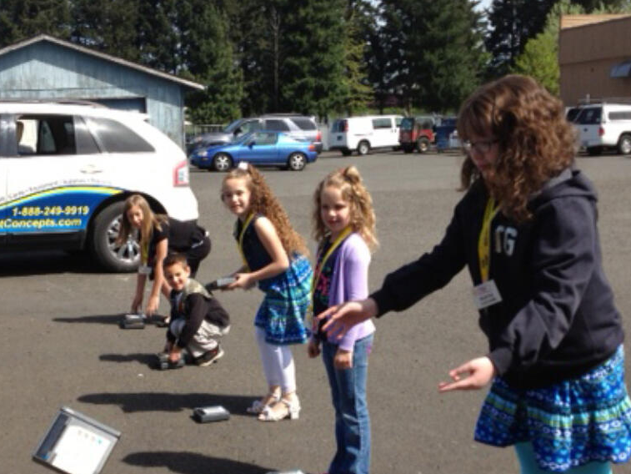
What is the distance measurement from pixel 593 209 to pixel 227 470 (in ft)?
8.69

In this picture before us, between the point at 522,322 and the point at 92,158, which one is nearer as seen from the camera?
the point at 522,322

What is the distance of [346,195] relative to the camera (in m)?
4.47

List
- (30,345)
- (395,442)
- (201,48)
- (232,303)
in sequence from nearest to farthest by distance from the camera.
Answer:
(395,442) → (30,345) → (232,303) → (201,48)

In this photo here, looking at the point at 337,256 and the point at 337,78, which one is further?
the point at 337,78

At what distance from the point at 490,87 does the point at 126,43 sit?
229ft

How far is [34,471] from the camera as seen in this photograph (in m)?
4.89

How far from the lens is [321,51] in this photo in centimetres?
6700

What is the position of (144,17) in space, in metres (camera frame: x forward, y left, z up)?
(72.20, 12.99, 16.65)

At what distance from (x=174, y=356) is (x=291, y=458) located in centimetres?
217

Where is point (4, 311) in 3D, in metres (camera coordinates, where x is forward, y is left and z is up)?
(9.03, 3.02, -0.72)

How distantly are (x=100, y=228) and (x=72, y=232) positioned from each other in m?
0.32

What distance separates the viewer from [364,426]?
4.45 meters

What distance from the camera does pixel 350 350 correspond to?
4255mm

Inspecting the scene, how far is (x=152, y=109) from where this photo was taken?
3498 centimetres

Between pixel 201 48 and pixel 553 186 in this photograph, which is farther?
pixel 201 48

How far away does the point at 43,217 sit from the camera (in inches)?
418

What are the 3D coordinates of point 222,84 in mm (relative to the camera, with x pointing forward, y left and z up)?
(65026, 6394, 10376)

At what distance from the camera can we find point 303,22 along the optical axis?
6710cm

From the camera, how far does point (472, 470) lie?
489 cm

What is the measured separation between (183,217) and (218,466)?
650 centimetres

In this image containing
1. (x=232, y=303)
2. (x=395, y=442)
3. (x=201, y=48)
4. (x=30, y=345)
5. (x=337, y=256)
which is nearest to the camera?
(x=337, y=256)

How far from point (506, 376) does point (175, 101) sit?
1302 inches
